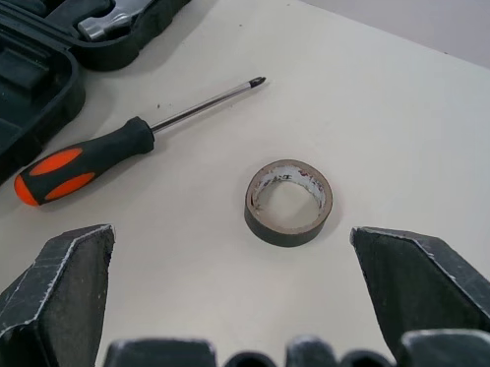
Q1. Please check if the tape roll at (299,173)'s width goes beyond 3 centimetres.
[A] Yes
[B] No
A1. [A] Yes

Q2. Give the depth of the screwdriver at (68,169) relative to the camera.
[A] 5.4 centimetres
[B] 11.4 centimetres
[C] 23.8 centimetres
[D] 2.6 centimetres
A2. [C] 23.8 centimetres

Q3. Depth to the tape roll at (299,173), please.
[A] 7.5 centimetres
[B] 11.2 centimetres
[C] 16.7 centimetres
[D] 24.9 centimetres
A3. [D] 24.9 centimetres

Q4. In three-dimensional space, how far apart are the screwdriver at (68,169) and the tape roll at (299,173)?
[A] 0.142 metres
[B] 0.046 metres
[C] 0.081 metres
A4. [A] 0.142 metres

